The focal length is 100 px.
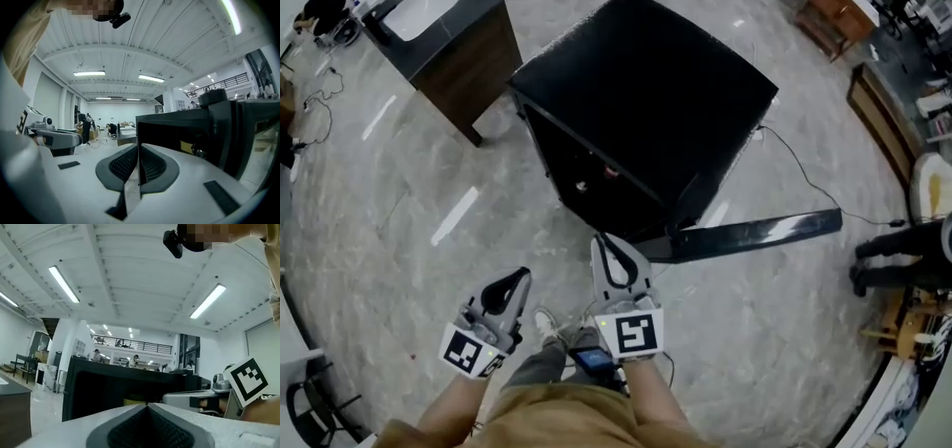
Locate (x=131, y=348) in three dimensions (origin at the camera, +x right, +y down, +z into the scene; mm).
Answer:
(-409, 542, 4664)

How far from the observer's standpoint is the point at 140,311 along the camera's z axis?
3.443 m

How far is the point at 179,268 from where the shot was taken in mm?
1797

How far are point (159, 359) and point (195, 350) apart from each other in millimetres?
1799

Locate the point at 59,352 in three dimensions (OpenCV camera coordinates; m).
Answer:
(-3.234, 0.566, 3.633)

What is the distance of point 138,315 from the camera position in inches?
145.34

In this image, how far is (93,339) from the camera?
184.28 inches

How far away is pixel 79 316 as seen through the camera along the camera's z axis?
3844 mm

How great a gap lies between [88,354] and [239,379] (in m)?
5.114

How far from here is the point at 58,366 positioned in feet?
11.180

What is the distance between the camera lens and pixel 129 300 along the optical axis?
296.6 centimetres

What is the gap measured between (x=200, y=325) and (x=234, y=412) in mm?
4076

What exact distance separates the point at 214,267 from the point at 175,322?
224.8 cm

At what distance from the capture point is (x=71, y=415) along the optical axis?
0.242 metres

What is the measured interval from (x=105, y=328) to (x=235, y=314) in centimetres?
489.4

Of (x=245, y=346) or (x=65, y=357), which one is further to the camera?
(x=65, y=357)

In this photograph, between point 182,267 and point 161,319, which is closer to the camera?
point 182,267

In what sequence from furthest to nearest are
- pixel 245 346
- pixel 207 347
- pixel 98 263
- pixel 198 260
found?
pixel 207 347
pixel 245 346
pixel 98 263
pixel 198 260

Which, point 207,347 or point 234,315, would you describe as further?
point 207,347

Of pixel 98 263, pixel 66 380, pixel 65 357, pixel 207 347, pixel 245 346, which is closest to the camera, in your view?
pixel 66 380

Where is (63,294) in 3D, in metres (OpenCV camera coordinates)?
(-2.441, -1.375, 2.933)

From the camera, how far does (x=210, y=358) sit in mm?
3815

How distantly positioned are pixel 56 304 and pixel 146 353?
158.44 inches
